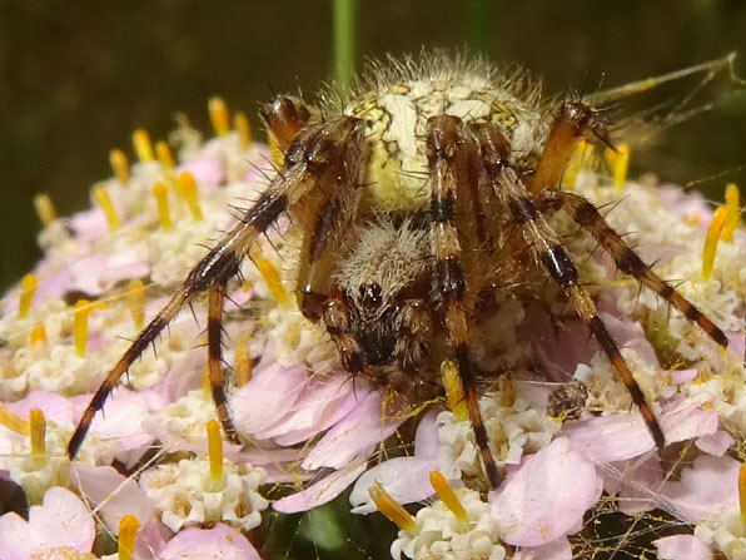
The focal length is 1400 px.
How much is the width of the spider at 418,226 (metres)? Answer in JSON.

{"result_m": 0.015}

